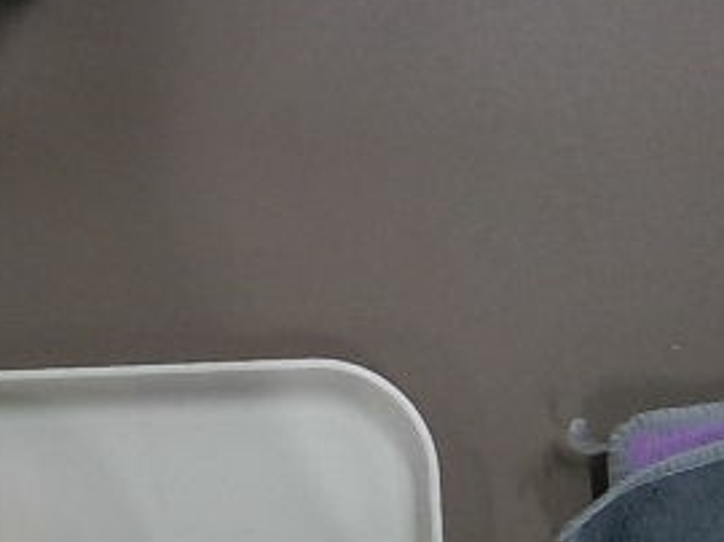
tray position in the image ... 210,454
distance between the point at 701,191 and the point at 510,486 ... 10.5 cm
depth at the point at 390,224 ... 37.5 cm
